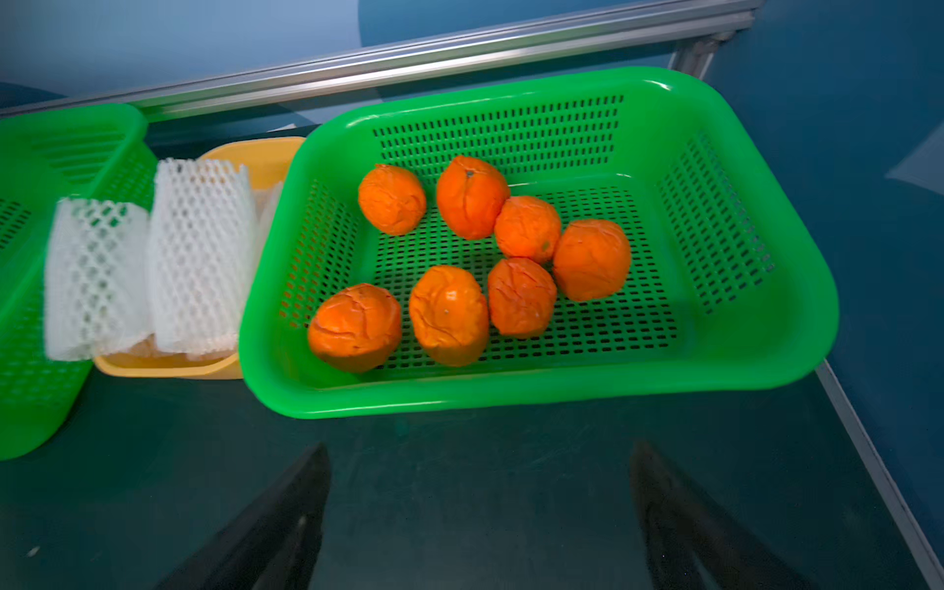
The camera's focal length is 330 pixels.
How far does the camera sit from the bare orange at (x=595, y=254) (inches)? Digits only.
10.2
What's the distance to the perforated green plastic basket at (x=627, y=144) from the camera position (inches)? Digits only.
13.0
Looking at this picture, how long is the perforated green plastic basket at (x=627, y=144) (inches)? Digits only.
14.8
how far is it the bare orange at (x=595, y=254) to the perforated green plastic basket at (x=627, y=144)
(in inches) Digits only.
5.6
